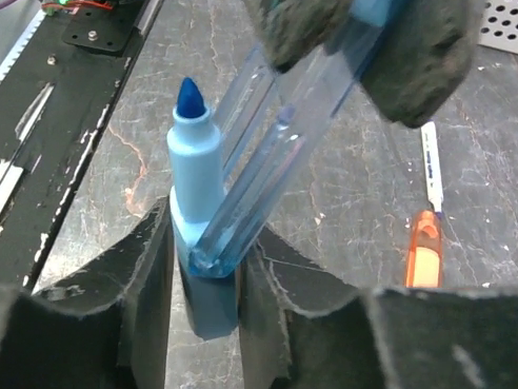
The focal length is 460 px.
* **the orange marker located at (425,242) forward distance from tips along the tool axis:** 0.097 m
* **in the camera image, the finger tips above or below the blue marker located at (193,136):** below
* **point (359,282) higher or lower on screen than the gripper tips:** lower
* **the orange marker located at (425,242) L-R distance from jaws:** right by 0.180 m
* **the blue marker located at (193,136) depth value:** 0.087 m
